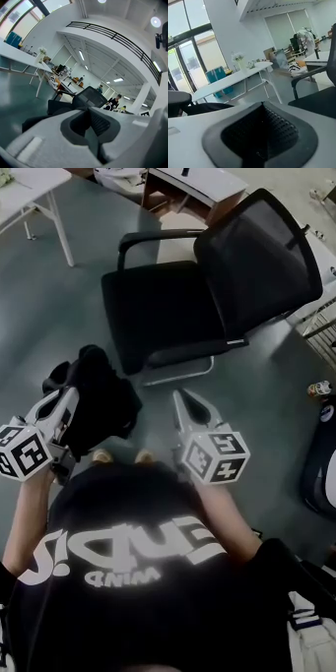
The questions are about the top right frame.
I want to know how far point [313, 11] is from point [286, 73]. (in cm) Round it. 491 centimeters
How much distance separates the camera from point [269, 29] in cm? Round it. 407 centimeters
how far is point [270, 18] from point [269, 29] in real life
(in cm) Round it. 59 centimeters
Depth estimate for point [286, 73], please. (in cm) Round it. 268 centimeters
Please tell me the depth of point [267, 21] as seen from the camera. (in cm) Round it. 393 centimeters
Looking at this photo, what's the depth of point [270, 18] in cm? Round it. 393 centimeters
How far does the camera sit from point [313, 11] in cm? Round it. 381 centimeters
